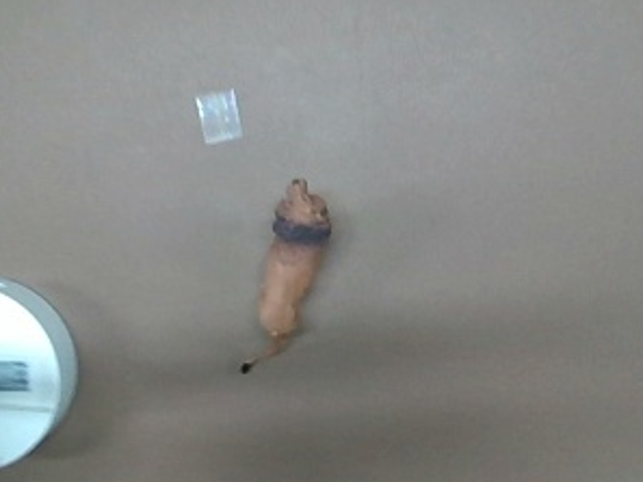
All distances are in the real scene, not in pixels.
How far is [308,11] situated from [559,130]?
0.561 ft

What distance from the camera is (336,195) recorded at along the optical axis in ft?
1.73

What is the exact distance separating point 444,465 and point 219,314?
0.17m

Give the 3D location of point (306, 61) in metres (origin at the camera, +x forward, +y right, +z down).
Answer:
(0.518, -0.010, -0.111)

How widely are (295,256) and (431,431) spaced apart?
153 millimetres

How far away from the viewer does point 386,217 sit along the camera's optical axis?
0.53m

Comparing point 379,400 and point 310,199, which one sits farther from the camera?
point 379,400

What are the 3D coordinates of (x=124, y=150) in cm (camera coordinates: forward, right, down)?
(52.4, -12.4, -5.7)

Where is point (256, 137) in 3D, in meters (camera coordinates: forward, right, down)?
(0.523, -0.041, -0.065)

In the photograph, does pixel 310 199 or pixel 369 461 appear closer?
pixel 310 199

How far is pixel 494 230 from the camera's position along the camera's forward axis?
527 millimetres

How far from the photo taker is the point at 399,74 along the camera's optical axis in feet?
1.70

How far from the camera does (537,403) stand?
1.759 feet

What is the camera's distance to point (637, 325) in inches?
20.93

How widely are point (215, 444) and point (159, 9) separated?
0.28 m

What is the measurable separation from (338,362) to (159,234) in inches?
5.50

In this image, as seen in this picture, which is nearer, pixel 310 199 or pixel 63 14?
pixel 310 199

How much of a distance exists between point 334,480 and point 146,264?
18.4 centimetres

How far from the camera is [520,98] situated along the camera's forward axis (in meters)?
0.52

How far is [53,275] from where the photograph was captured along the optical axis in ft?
1.74

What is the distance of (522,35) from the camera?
1.695 feet
